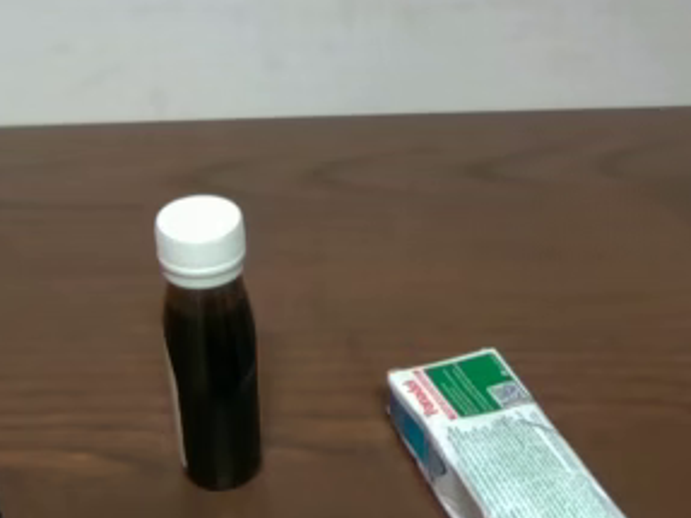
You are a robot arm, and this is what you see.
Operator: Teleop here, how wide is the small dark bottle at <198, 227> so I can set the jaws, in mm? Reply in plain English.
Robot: The small dark bottle at <198, 227> is roughly 30 mm across.
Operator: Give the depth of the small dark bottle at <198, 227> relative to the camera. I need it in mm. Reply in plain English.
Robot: The estimated depth of the small dark bottle at <198, 227> from the camera is 258 mm.
